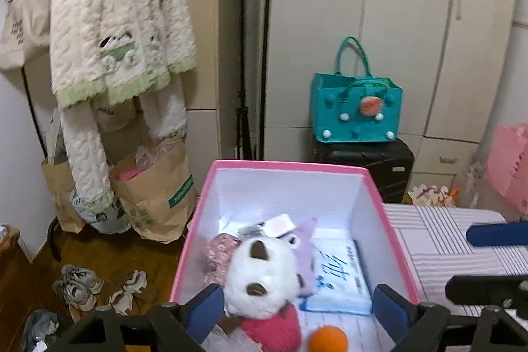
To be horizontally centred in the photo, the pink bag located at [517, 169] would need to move left.
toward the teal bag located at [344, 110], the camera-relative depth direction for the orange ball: farther
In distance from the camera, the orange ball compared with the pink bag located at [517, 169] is closer.
